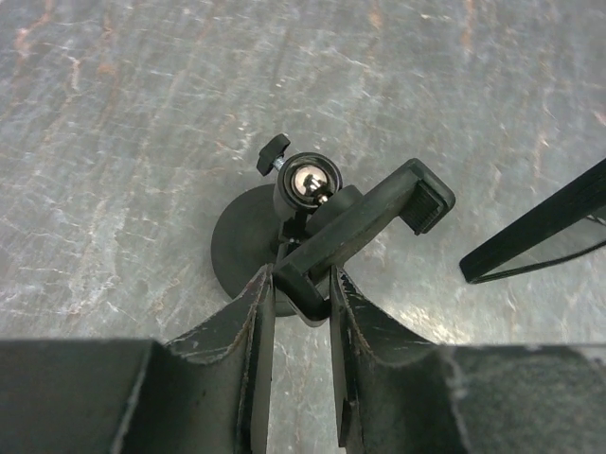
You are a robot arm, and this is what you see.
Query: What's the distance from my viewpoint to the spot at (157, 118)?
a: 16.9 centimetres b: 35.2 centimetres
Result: b
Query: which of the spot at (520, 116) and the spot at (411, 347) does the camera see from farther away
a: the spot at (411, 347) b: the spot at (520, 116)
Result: b
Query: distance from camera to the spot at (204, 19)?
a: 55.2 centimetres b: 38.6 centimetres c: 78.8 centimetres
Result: b
